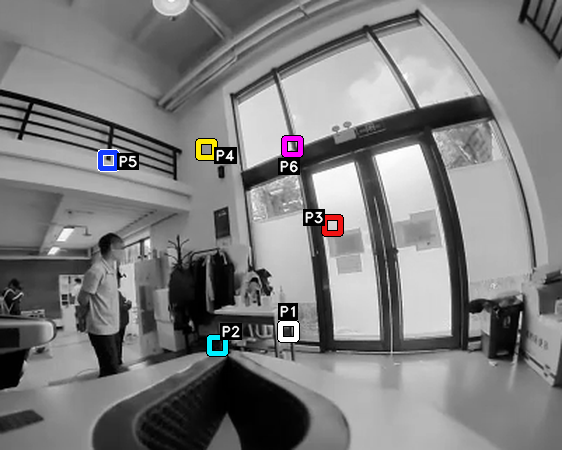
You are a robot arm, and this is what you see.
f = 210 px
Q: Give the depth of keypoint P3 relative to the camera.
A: About 2.73 m
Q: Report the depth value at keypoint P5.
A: About 2.42 m
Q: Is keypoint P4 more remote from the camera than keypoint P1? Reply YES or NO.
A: YES
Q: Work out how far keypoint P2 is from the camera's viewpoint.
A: About 2.66 m
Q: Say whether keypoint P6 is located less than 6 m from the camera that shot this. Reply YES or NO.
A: YES
